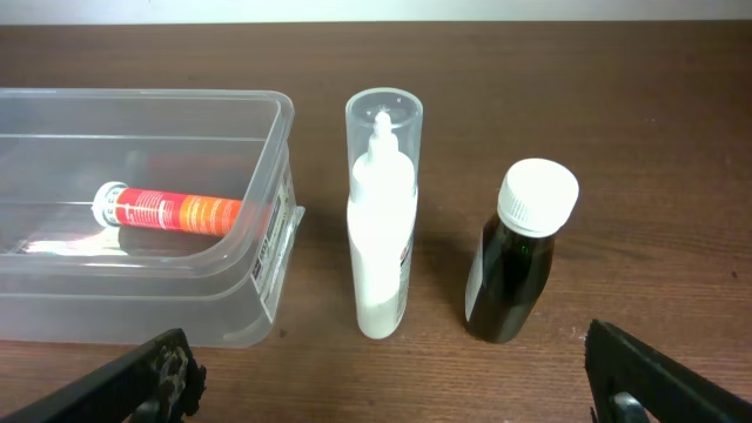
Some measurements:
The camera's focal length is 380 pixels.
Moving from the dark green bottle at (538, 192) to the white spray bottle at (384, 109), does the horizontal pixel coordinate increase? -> No
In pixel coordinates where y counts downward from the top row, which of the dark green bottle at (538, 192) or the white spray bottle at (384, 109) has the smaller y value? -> The white spray bottle
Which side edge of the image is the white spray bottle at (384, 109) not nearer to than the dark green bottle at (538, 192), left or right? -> Right
